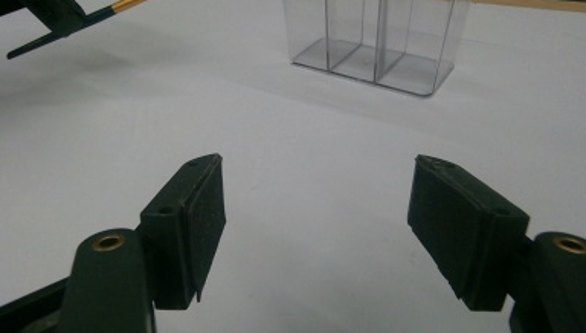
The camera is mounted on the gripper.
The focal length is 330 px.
Operator: What distance separates the spot at pixel <348, 67> from the camera? Tell me briefly.
Robot: Looks like 0.260 m.
Operator: How far from the camera would you say the spot at pixel <267, 281> is? Tell me briefly.
Robot: About 0.151 m from the camera.
Operator: Let me check the distance from the spot at pixel <183, 57> to the spot at pixel <267, 281>. Tell me briefly.
Robot: Close to 0.260 m.
Operator: From the viewpoint of this shot, is the spot at pixel <165, 23> under 0.8 m away? Write 1 for yes and 0 for no.
Robot: 1
